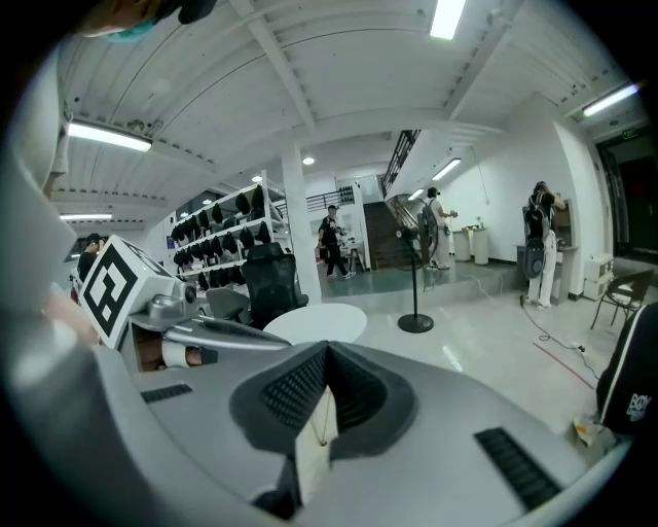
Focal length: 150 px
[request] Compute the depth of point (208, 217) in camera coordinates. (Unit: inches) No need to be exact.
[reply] I'd say 70 inches.
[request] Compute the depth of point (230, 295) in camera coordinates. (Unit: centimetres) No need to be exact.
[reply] 121 centimetres, roughly.
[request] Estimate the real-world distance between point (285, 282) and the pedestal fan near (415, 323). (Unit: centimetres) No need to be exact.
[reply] Looks like 146 centimetres.
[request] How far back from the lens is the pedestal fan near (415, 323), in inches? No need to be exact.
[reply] Somewhere near 61 inches.
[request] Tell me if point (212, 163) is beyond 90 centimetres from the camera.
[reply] yes
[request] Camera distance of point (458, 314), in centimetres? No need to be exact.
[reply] Close to 153 centimetres.
